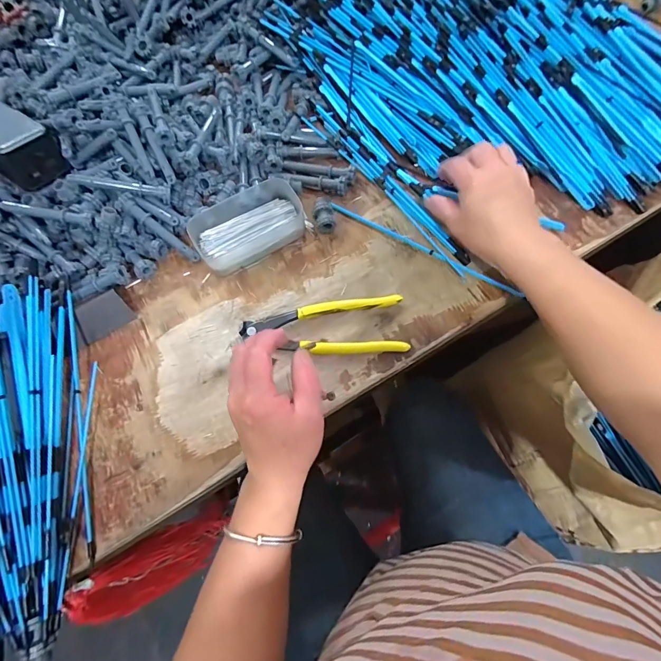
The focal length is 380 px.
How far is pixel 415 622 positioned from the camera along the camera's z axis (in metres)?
0.23

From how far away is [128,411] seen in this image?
36.2 centimetres

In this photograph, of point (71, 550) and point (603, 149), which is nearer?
point (71, 550)

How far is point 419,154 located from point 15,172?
43.3cm

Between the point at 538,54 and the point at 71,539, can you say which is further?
the point at 538,54

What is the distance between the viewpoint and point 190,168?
425mm

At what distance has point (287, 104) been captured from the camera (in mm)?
507

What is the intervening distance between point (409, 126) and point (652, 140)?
257 millimetres

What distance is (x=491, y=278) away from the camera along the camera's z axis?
1.254 feet

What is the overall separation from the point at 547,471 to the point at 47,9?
0.95 metres

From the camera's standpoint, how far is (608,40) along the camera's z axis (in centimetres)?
42.1

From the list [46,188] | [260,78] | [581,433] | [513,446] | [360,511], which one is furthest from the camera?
[360,511]

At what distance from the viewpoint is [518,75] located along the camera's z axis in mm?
426

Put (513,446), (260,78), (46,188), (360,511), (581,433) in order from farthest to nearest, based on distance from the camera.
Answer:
(360,511), (513,446), (260,78), (46,188), (581,433)

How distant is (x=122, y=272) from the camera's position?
1.272ft

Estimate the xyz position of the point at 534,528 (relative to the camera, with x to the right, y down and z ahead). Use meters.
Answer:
(0.233, 0.226, 0.431)

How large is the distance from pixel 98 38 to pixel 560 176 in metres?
0.59

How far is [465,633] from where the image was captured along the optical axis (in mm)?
200

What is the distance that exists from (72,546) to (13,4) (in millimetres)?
687

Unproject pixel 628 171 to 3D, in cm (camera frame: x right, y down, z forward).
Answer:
(32.7, -17.5, 41.4)

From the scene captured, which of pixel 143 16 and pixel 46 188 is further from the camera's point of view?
pixel 143 16

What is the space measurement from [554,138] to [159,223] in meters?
0.45

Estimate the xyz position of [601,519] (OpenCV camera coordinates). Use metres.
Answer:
(0.338, 0.236, 0.471)
